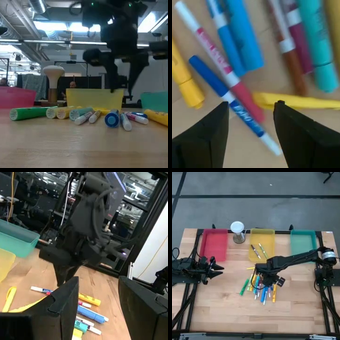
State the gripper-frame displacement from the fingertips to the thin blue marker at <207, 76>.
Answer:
Left by 3.9cm; up by 1.0cm; forward by 4.8cm.
